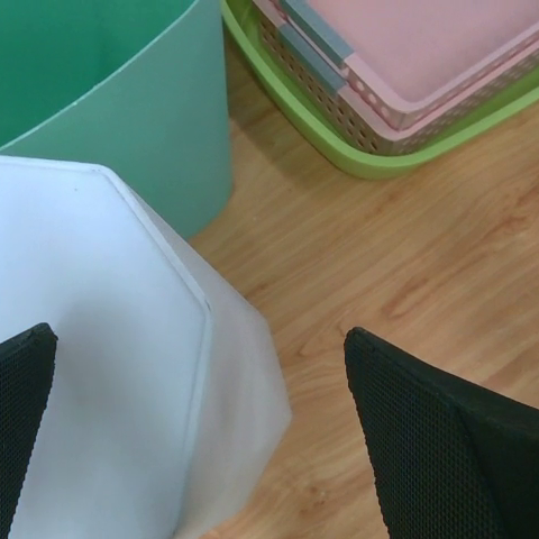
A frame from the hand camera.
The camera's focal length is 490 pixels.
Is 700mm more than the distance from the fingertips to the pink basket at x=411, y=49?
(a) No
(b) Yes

(b) Yes

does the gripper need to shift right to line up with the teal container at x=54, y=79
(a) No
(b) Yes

(a) No

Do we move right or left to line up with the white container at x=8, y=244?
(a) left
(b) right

(a) left

